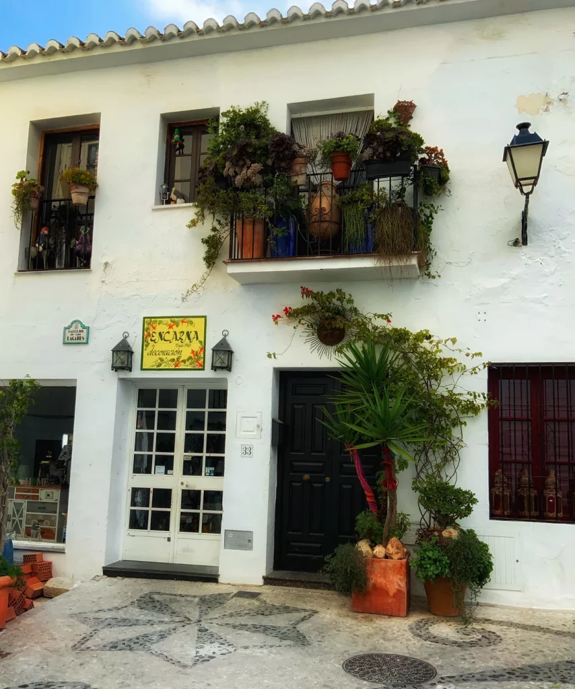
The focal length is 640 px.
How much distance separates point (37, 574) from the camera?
7.67 meters

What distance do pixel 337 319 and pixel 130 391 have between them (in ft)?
9.48

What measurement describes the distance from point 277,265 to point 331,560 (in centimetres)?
320

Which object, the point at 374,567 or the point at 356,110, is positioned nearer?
the point at 374,567

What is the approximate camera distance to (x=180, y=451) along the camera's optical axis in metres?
7.97

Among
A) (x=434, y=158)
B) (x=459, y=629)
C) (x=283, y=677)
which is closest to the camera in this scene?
(x=283, y=677)

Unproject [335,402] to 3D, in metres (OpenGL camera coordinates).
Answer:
(0.51, -0.61, -6.75)

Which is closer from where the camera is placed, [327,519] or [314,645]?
[314,645]

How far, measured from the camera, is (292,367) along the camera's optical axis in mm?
7434

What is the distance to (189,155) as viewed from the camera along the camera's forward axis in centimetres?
862

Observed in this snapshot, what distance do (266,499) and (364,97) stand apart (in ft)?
16.2

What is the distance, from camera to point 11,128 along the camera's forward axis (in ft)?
29.4

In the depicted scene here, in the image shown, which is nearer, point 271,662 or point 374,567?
point 271,662

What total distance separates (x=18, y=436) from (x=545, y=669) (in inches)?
280

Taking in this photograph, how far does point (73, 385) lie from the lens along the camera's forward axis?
329 inches

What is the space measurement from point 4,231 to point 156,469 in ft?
12.8

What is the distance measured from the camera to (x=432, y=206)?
719 cm

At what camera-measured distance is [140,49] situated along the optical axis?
8.29 meters

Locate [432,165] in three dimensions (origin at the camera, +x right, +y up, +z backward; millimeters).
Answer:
(1587, 1955, -6988)

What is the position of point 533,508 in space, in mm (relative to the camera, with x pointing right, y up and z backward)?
(2542, -1694, -6602)

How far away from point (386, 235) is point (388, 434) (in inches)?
84.5

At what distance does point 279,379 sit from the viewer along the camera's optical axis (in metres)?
7.72

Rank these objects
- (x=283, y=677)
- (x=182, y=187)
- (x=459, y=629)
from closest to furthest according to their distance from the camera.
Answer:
1. (x=283, y=677)
2. (x=459, y=629)
3. (x=182, y=187)
